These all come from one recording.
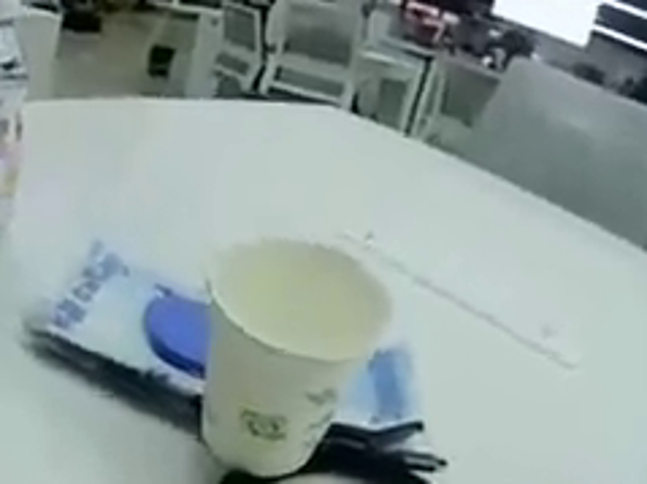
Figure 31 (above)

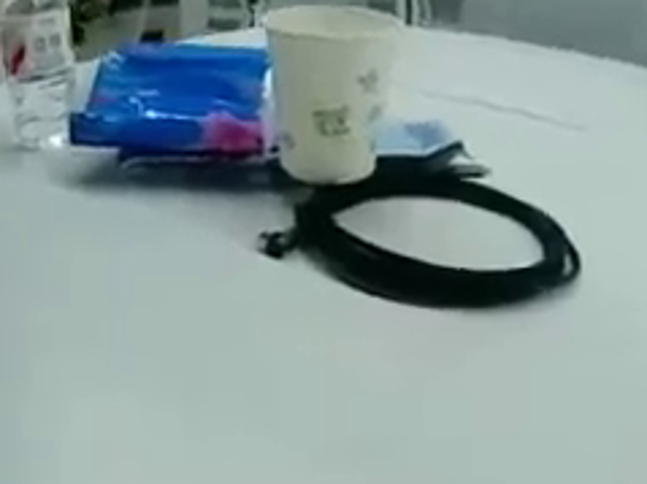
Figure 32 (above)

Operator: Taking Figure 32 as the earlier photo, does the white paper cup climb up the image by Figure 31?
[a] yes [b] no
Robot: [b]
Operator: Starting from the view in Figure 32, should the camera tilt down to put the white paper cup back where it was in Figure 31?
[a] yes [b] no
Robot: [b]
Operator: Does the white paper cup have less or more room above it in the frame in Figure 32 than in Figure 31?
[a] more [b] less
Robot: [b]
